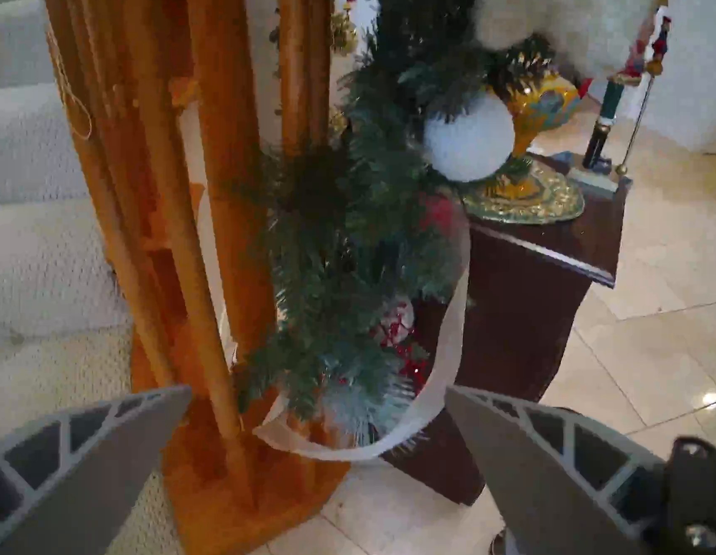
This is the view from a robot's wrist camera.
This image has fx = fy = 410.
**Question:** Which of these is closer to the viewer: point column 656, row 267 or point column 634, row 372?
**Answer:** point column 634, row 372

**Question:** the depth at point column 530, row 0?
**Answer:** 132 mm

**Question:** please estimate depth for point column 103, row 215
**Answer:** 352 mm

